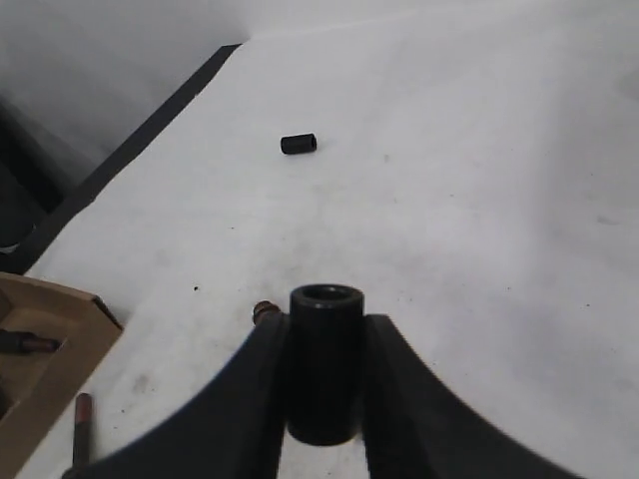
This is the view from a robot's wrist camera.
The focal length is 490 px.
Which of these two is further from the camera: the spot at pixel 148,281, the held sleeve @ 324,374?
The spot at pixel 148,281.
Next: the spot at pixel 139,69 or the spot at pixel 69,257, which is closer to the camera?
The spot at pixel 69,257.
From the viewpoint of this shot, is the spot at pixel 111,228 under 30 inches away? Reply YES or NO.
YES.
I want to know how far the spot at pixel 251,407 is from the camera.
3.0 inches.
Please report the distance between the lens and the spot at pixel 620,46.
18.0 inches.
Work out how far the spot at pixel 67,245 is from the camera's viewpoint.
20.2 inches.
